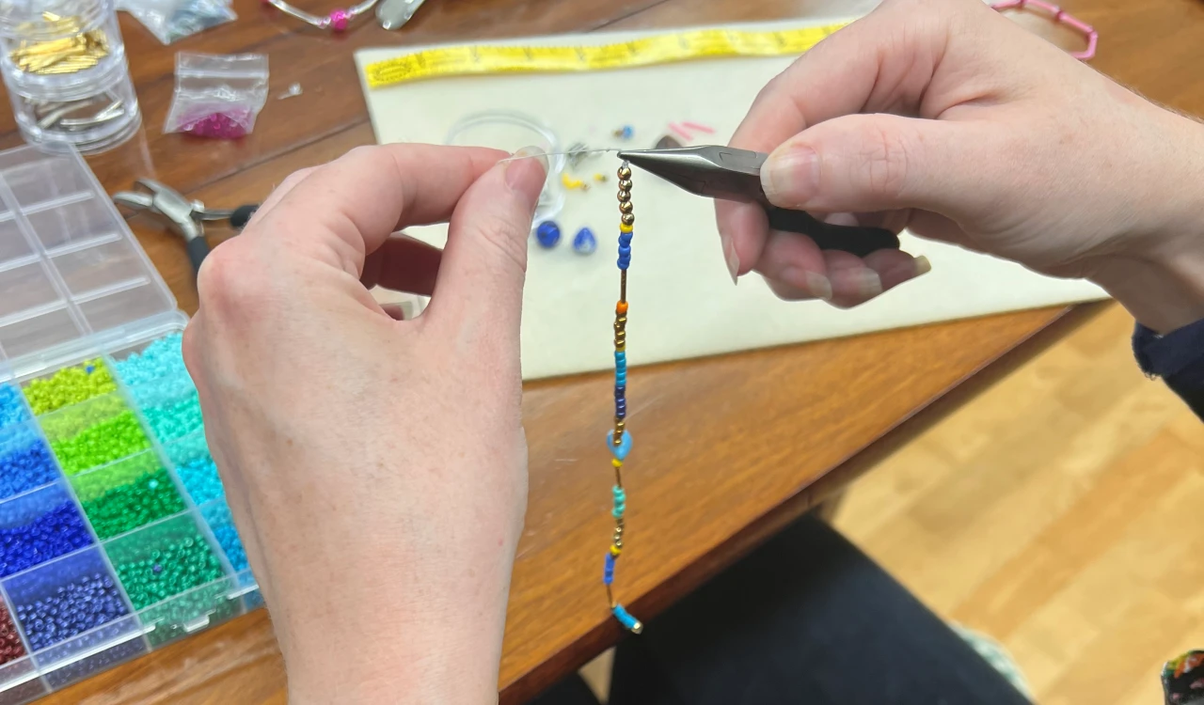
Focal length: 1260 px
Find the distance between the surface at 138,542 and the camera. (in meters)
0.48
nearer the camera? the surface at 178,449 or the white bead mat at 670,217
surface at 178,449
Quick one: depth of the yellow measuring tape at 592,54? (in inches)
27
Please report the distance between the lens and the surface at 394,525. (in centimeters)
38
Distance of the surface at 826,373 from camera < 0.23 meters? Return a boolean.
False
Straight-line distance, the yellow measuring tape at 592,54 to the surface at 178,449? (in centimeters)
32
